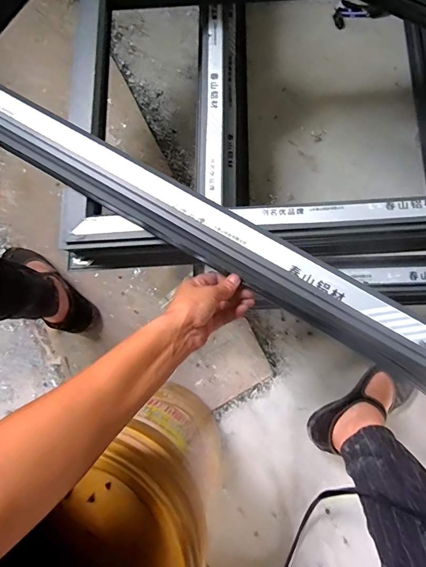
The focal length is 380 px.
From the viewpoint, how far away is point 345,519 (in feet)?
2.55

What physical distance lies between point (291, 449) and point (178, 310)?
50.5 cm

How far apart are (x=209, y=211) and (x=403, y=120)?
0.65 m

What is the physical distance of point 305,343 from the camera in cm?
81.5

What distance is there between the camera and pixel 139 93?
91.5 centimetres

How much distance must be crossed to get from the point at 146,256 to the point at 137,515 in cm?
32.6

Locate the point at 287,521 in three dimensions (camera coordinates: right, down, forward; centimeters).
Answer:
(15.5, 44.0, 78.9)

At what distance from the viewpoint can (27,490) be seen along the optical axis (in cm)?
34.7

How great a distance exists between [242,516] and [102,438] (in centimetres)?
53.8

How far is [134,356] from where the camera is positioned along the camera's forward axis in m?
0.42

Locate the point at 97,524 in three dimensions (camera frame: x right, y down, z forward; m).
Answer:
(-0.115, 0.251, 0.484)

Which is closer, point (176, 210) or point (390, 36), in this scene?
point (176, 210)

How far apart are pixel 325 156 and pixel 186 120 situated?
0.35m

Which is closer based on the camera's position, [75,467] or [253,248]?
[75,467]

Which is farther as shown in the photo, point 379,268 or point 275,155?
point 275,155

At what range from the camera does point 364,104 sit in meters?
0.83

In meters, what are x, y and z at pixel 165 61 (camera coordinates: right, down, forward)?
(-0.113, -0.560, 0.905)

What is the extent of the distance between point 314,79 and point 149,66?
41.5 cm

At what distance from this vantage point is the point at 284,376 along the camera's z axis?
0.81 metres

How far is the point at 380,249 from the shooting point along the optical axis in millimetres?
559

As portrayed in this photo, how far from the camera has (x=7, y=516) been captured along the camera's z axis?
33.5 centimetres

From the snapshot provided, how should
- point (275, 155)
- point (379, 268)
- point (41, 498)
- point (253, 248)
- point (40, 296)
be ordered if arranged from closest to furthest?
1. point (41, 498)
2. point (253, 248)
3. point (379, 268)
4. point (40, 296)
5. point (275, 155)

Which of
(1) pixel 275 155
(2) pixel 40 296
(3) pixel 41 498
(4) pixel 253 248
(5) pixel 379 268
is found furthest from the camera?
(1) pixel 275 155
